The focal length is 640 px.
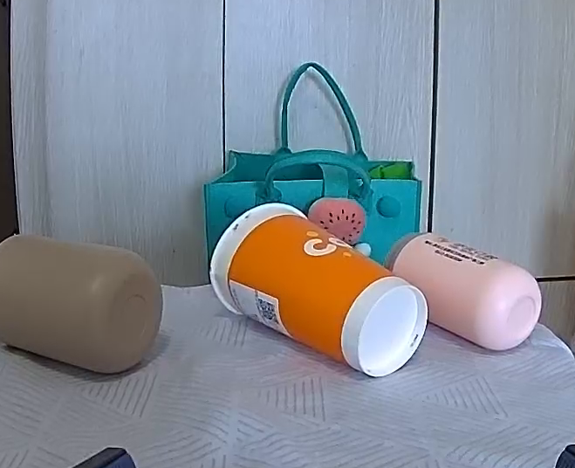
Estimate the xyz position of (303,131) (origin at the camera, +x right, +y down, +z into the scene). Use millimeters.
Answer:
(24, -167, 1054)

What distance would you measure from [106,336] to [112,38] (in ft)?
2.497

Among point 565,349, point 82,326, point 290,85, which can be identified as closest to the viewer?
point 82,326

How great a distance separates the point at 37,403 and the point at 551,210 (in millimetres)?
1040

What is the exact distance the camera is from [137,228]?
3.487 feet

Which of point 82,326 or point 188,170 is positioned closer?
point 82,326

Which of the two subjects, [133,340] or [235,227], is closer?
[133,340]

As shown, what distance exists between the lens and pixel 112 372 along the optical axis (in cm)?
36.8

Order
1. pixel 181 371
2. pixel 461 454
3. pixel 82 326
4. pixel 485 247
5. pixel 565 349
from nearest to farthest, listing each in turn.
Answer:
pixel 461 454, pixel 82 326, pixel 181 371, pixel 565 349, pixel 485 247

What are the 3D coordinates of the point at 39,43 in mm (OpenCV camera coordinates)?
(-406, -317, 980)

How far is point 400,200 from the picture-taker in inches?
34.90

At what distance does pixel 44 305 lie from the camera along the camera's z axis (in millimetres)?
367

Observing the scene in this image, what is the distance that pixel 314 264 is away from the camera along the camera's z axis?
0.400 metres

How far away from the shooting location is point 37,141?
101.3 centimetres

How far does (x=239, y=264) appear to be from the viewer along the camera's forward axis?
0.436 meters

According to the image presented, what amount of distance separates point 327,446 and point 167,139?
0.808m

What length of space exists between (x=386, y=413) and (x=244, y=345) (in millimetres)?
120

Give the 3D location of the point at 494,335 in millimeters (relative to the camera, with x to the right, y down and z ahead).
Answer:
(135, 65, 408)

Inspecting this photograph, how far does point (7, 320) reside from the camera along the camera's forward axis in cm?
38.0

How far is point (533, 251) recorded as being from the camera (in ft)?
3.815

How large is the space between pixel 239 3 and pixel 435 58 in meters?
0.339

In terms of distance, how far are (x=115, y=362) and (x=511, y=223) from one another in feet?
3.074
